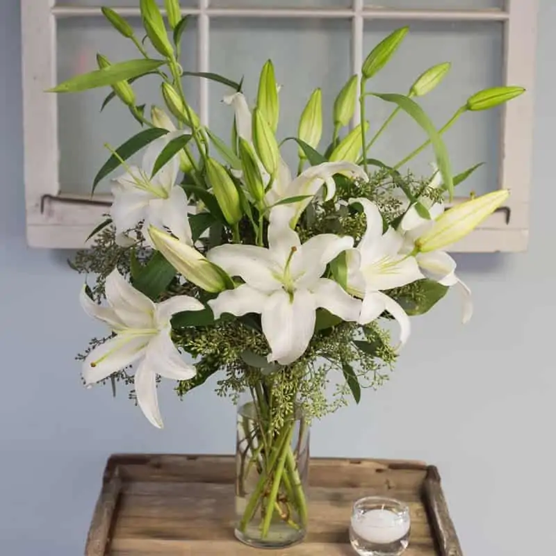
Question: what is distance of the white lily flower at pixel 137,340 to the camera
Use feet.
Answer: The white lily flower at pixel 137,340 sits about 5.6 feet away.

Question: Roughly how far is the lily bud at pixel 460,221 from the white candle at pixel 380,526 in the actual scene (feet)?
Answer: roughly 1.5 feet

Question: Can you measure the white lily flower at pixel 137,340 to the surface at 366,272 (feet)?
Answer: Around 1.0 feet.

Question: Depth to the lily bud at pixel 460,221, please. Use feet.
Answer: 5.6 feet, roughly.

